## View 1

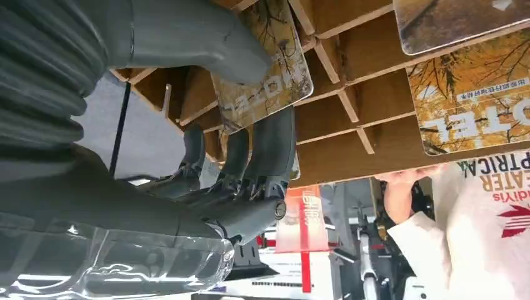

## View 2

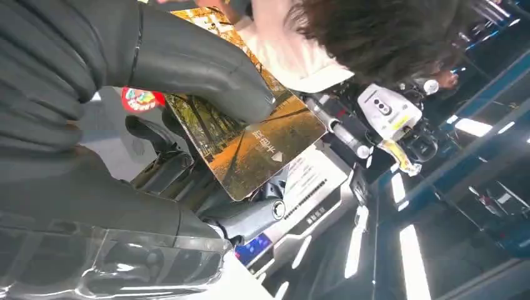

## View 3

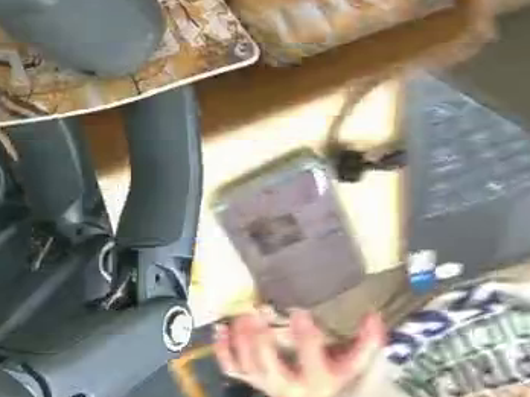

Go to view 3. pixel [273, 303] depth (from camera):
564 millimeters.
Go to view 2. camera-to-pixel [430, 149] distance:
1824 millimeters.
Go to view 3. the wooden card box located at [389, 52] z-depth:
261 millimeters.
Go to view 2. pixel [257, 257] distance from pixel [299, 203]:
1784 millimeters.
